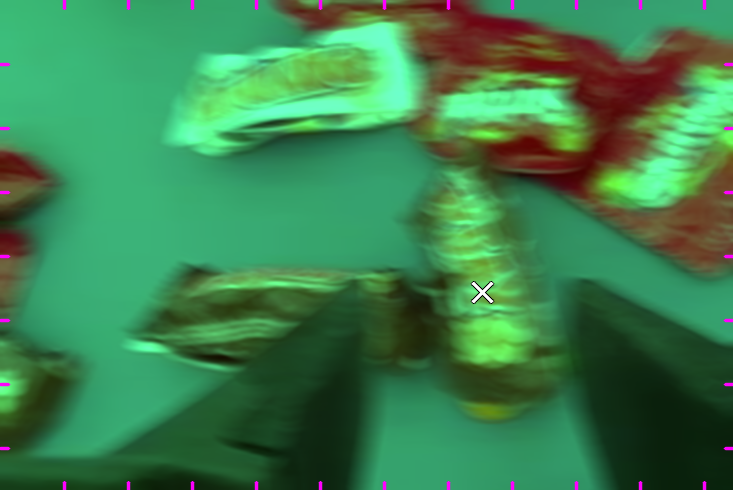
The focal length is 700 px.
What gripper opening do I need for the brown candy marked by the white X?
3.2cm
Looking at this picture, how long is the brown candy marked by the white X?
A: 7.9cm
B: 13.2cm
A: 7.9cm
